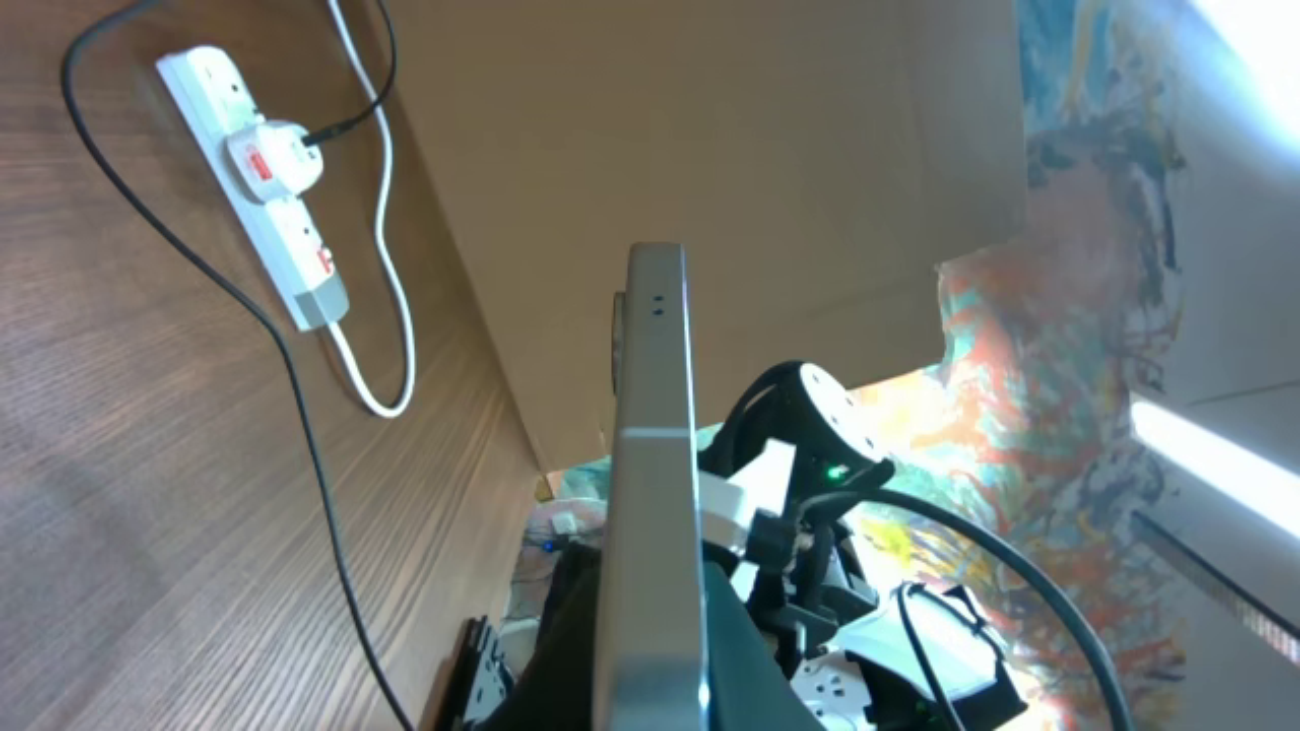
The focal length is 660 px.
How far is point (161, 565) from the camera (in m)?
0.340
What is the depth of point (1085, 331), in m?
2.538
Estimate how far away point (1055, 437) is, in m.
2.708
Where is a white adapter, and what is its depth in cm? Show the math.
Location: (200, 74)
Edge pixels: (230, 200), (317, 152)
Apparent span = sqrt((317 - 230)^2 + (200 - 152)^2) = 99 px
Real span ≈ 6.9 cm
Distance from the camera = focal length * real span / apparent span = 660 * 6.9 / 99 = 46.0 cm
